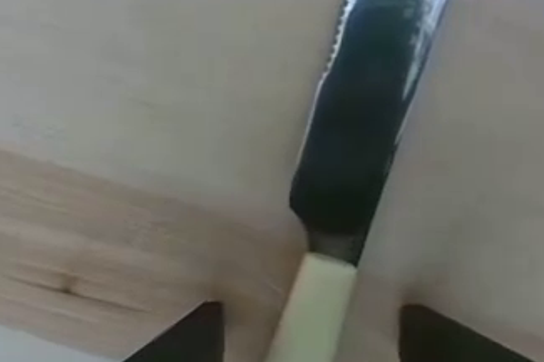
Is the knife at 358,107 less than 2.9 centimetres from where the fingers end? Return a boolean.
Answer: false
